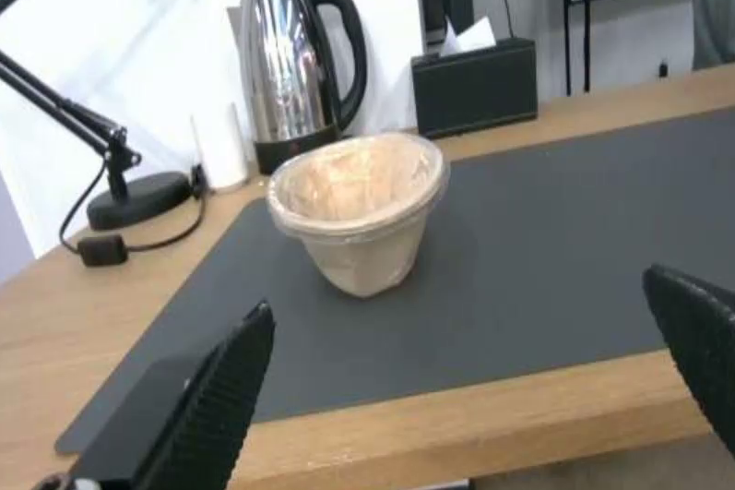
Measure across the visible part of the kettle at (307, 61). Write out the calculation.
Actual size: about 20.1 cm
Edge pixels: (241, 75), (366, 50)
Apparent size = sqrt((366 - 241)^2 + (75 - 50)^2) = 127 px
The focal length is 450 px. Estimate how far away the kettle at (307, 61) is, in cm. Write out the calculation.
Depth = focal length * actual size / apparent size = 450 * 20.1 / 127 = 71.2 cm
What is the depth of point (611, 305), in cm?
28.9
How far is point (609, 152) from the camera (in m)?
0.530
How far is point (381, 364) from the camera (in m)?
0.288
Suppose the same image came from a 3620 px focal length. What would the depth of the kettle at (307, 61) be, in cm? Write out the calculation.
Depth = focal length * actual size / apparent size = 3620 * 20.1 / 127 = 572.9 cm
